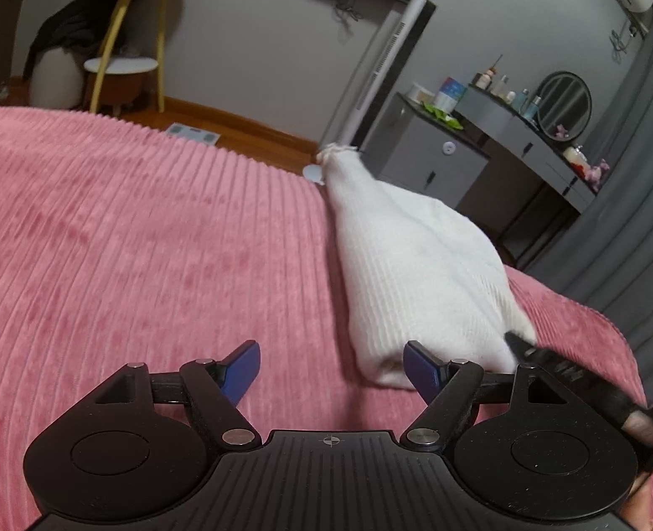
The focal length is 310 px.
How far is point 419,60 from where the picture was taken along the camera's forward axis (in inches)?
47.17

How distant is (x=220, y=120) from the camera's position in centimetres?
148.5

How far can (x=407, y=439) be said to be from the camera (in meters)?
0.061

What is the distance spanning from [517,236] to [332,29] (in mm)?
1689

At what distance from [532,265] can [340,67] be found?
153.1 cm

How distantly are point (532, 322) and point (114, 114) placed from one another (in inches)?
71.61

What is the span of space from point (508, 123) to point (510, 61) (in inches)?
19.02

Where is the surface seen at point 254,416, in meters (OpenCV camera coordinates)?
(-0.040, 0.083, 0.156)

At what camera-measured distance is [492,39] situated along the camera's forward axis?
106.2 cm

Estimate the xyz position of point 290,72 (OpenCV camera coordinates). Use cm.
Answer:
(-18.3, -96.8, 135.2)

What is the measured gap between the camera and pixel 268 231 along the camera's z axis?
0.264 metres

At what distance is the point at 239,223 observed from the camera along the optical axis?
256 millimetres

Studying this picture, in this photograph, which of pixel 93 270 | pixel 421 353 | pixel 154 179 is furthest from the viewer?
pixel 154 179

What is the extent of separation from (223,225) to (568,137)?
6.635 feet

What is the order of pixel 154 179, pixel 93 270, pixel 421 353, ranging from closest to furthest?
pixel 421 353 → pixel 93 270 → pixel 154 179

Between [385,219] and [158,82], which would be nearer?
[385,219]

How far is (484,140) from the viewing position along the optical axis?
115.3 cm

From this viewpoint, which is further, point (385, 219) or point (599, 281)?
point (599, 281)

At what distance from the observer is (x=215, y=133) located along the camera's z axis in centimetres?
140.1

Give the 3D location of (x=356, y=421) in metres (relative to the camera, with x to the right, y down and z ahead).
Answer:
(0.019, 0.097, 0.177)

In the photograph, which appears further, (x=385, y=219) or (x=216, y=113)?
(x=216, y=113)

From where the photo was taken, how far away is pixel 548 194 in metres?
1.588

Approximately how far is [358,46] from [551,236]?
153.7 centimetres
